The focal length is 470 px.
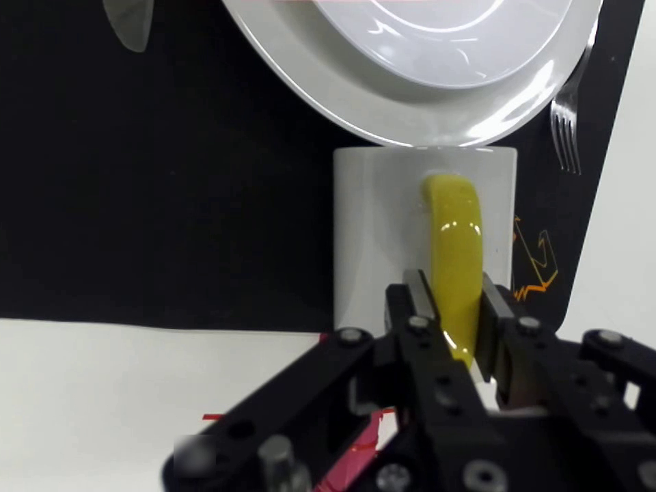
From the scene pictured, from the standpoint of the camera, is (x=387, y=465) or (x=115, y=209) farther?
(x=115, y=209)

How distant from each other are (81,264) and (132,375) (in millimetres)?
57

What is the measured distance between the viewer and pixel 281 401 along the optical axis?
0.098 metres

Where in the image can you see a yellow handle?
(458, 239)

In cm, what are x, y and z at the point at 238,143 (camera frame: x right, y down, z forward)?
(-4.1, -4.7, 21.9)

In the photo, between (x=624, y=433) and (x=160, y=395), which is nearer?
(x=624, y=433)

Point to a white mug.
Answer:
(375, 226)

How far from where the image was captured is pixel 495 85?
0.795ft

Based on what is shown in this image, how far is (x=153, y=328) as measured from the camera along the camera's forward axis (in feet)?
0.724

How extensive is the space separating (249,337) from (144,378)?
51 millimetres

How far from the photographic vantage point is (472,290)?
0.487 feet

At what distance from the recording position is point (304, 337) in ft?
0.833

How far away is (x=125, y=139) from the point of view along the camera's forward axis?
0.201 m

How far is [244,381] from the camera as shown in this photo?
24.5 centimetres

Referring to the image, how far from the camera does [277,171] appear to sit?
0.752 ft

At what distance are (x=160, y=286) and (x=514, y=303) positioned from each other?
15.4 centimetres

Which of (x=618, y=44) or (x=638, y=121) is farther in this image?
(x=638, y=121)

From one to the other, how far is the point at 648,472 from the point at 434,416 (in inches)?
1.30

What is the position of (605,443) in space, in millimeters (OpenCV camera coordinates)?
(46, 33, 75)
